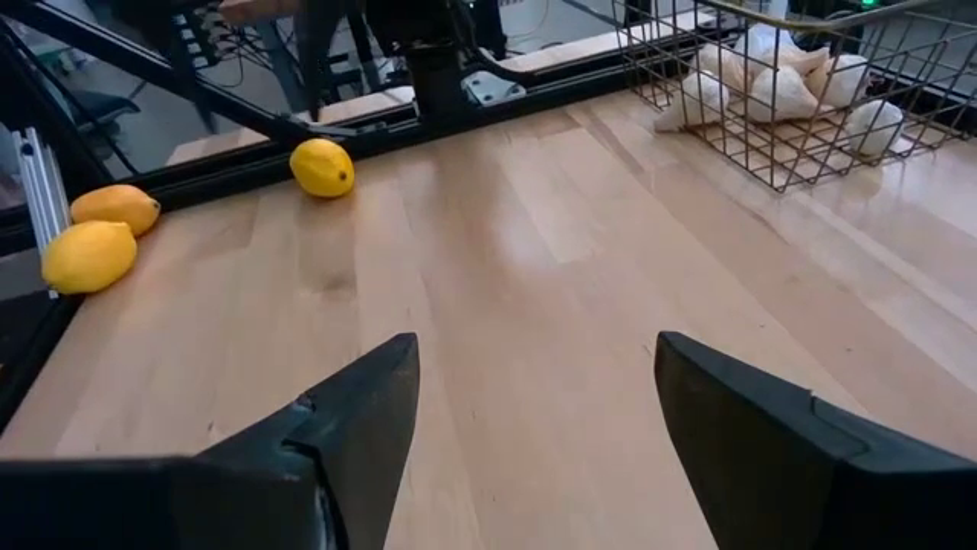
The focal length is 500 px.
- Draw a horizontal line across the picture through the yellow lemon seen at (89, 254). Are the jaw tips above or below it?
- Below.
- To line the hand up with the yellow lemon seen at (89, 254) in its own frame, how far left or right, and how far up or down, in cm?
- Left 33.1 cm, down 6.8 cm.
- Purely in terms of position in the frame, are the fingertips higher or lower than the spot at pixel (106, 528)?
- Higher.
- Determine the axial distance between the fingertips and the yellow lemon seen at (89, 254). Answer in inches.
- About 11.0 in.
